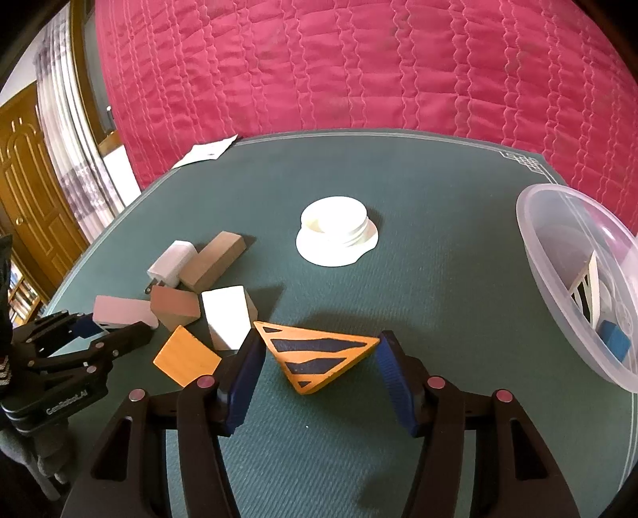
Q1. What's the range from the camera to the spot at x=439, y=104 in centimeters?
A1. Approximately 32.5cm.

Q2. What's the range from the camera to the orange triangle block near x=317, y=357 in centimeters?
A2. Approximately 10.1cm.

Q3. What's the range from the camera to the white lid near x=337, y=235 in centimeters?
A3. Approximately 16.7cm.

Q4. What's the range from the camera to the spot at x=239, y=158 in centimeters?
A4. Approximately 38.4cm.

Q5. What's the range from the camera to the green mat near x=439, y=279 in centimeters?
A5. Approximately 15.4cm.

Q6. What's the range from the camera to the spot at x=266, y=76 in centimeters?
A6. Approximately 37.2cm.

Q7. The spot at x=368, y=367 and the spot at x=293, y=283: how much farther off is the second one in centimeters?
A7. Approximately 4.9cm.

